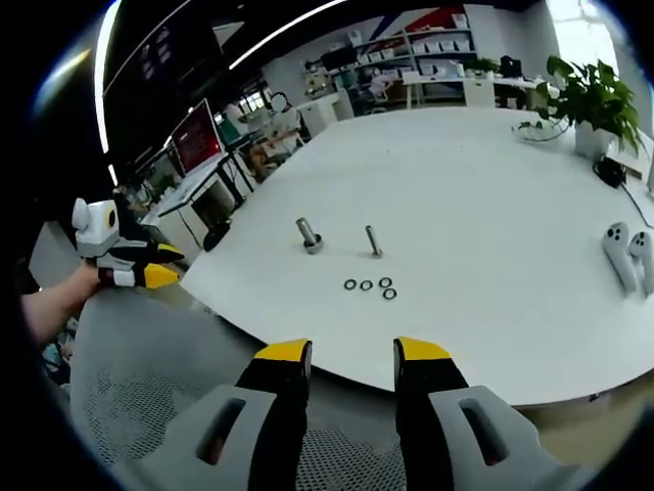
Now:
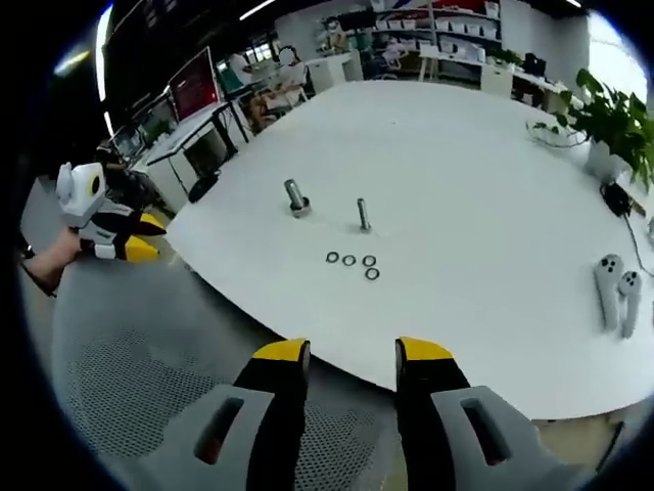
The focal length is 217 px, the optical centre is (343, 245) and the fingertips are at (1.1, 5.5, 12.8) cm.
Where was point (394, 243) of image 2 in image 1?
[405, 261]
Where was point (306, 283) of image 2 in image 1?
[327, 312]
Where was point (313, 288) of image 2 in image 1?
[334, 315]
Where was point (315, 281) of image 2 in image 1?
[335, 308]
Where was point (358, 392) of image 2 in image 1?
[379, 405]
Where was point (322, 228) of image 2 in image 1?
[336, 259]
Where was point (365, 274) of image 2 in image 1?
[383, 295]
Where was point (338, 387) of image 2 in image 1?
[360, 402]
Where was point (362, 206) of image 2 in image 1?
[371, 232]
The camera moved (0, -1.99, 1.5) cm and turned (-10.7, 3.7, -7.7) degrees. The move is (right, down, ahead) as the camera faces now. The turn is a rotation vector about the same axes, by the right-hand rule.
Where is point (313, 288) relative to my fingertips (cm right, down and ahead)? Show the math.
Match in image 1: (334, 315)
Lens distortion: too large to triangulate
Depth by eye ≈ 28.4 cm
Right of the camera ≈ -4.1 cm
Down from the camera ≈ 5.8 cm
From the fingertips = (right, down, depth) − fingertips = (-4.1, 5.8, 28.4) − (1.1, 5.5, 12.8) = (-5.2, 0.3, 15.6) cm
Is that point where the fingertips would close? no
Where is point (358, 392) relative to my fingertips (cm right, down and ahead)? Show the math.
Match in image 1: (379, 405)
Lens distortion: too large to triangulate
Depth by eye ≈ 20.1 cm
Right of the camera ≈ 1.6 cm
Down from the camera ≈ 16.4 cm
From the fingertips = (right, down, depth) − fingertips = (1.6, 16.4, 20.1) − (1.1, 5.5, 12.8) = (0.5, 10.9, 7.3) cm
Is that point where the fingertips would close? no
